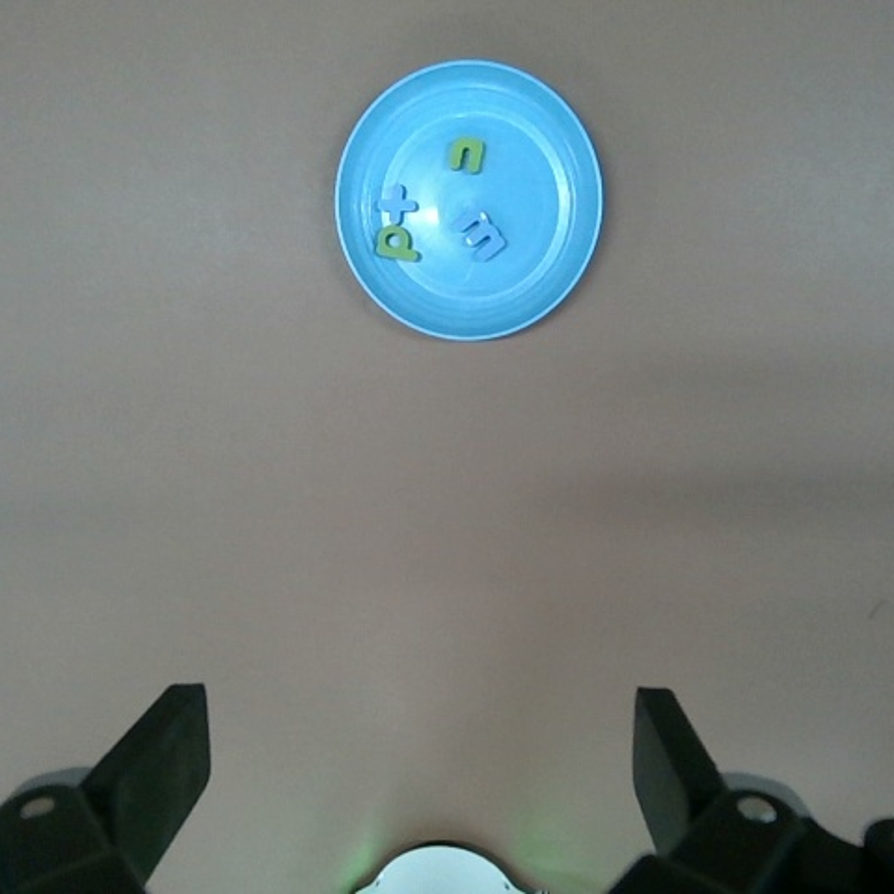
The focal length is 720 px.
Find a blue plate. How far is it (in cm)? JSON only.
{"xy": [470, 200], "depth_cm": 55.4}
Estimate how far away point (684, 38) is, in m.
0.524
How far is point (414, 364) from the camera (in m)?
0.589
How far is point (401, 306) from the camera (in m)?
0.563
